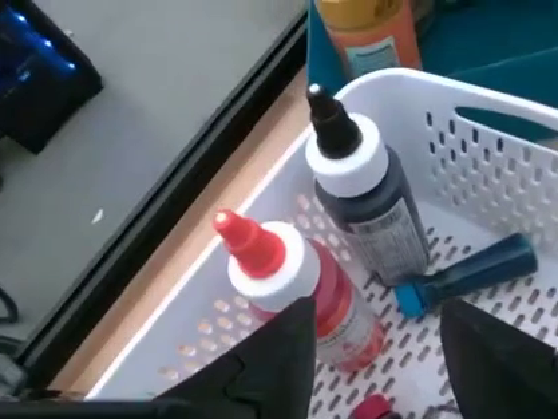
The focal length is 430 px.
[request] If the arm picks up the orange bottle at <369, 24> and sets it down on the red-capped bottle at <283, 267>, is its sideways motion in the image rightward?
(a) yes (b) no
[reply] (b)
[request] If the camera were focused on the red-capped bottle at <283, 267>, would switching to the orange bottle at <369, 24> mean focusing nearer?
(a) no (b) yes
[reply] (a)
[request] Reading the picture downward from its upper edge, which comes last, the black-capped bottle at <363, 193> or the orange bottle at <369, 24>?
(a) the orange bottle (b) the black-capped bottle
[reply] (b)
[request] In a camera frame with z pointing forward, is the z-offset from the red-capped bottle at <283, 267> to the orange bottle at <369, 24> positive or negative?
(a) negative (b) positive
[reply] (b)
[request] If this image were rotated 180 degrees, on which side of the orange bottle at <369, 24> would the red-capped bottle at <283, 267> be, right or left?
(a) left (b) right
[reply] (b)
[request] With y measured upward from the image's bottom edge, is the y of the red-capped bottle at <283, 267> less than the y of the black-capped bottle at <363, 193>?
(a) yes (b) no
[reply] (a)
